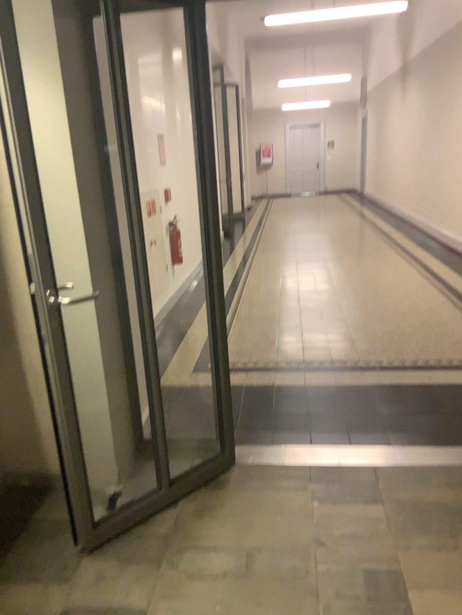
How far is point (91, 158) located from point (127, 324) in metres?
0.73

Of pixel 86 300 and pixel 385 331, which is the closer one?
pixel 86 300

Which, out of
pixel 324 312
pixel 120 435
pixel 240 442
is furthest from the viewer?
pixel 324 312

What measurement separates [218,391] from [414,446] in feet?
3.39

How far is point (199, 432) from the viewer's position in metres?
2.61

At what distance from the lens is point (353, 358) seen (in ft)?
12.5

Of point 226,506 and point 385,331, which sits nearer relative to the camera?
point 226,506

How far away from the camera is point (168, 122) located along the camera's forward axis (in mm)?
2195

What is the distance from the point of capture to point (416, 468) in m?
2.49

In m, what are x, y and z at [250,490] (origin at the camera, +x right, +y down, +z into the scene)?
(0.09, 0.86, 2.31)

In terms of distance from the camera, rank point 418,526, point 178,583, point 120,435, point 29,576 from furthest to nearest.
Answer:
point 120,435, point 418,526, point 29,576, point 178,583

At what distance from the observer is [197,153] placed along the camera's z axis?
6.98 feet

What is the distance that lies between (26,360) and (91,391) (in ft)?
1.05

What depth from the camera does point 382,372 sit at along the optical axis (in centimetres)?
346

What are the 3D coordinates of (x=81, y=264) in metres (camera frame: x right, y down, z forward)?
(-0.64, -0.16, 2.19)

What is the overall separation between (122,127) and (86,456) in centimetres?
146

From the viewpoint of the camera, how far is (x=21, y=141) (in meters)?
1.68

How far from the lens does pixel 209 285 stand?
234 cm

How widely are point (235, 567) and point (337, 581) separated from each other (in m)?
0.36

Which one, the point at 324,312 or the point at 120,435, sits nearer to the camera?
the point at 120,435

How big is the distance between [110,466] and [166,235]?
113 cm

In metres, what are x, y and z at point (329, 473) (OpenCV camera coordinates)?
(0.47, 0.82, 2.41)

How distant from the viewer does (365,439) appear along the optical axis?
8.56 ft
